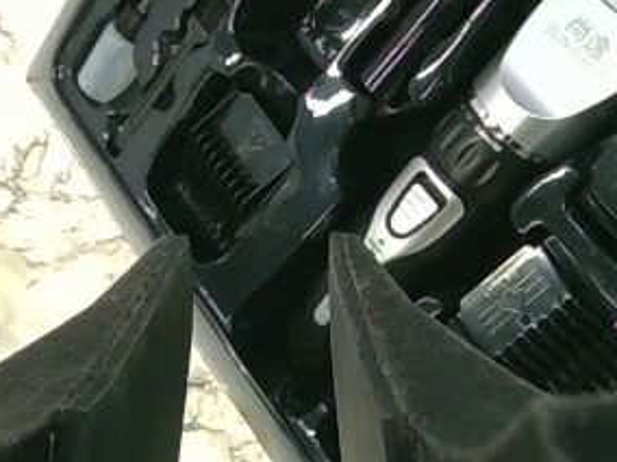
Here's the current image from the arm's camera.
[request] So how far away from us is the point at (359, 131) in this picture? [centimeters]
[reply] 28.2
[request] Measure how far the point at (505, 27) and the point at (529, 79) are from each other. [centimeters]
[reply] 1.9
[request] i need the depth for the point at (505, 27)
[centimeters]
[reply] 25.3
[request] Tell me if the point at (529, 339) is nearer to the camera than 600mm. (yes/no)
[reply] Yes
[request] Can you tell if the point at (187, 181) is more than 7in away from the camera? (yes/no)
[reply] Yes
